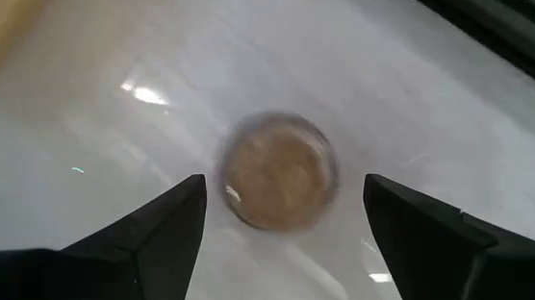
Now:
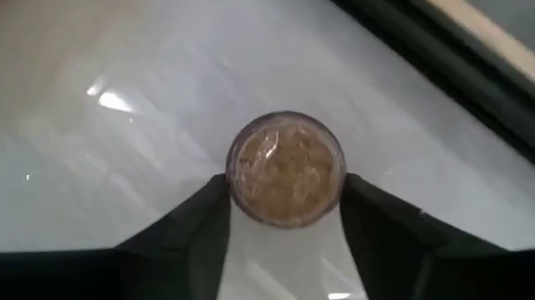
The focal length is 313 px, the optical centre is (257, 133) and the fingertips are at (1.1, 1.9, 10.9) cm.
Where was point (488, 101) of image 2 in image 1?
out of view
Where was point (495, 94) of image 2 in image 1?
out of view
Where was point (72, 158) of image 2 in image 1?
[114, 150]
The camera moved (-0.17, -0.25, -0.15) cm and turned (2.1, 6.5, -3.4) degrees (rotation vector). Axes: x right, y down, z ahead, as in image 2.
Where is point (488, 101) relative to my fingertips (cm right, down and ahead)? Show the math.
Same point in image 1: out of view, so can't triangulate
Estimated depth ≈ 14.3 cm
Right of the camera ≈ 10.7 cm
Down from the camera ≈ -1.5 cm
Offset = (right, down, depth) - fingertips = (10.7, -1.5, 14.3) - (1.1, 1.9, 10.9) = (9.6, -3.4, 3.4) cm
Between the fingers? no
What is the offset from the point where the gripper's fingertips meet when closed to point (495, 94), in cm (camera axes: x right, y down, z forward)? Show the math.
Same point in image 1: out of view, so can't triangulate
Estimated depth ≈ 14.1 cm
Right of the camera ≈ 10.9 cm
Down from the camera ≈ -1.8 cm
Offset = (right, down, depth) - fingertips = (10.9, -1.8, 14.1) - (1.1, 1.9, 10.9) = (9.8, -3.7, 3.2) cm
Between the fingers? no
